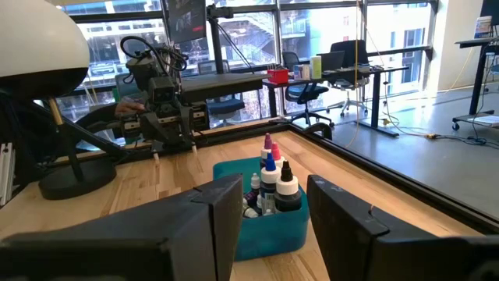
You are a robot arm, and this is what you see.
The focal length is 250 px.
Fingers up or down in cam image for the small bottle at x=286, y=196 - down
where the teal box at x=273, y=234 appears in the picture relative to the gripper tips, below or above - below
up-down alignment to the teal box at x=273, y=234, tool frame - down by 6 in
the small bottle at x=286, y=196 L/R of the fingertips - right
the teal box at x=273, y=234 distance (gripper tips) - 9 in
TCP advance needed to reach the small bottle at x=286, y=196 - 7 in
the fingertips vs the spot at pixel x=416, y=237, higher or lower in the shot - higher
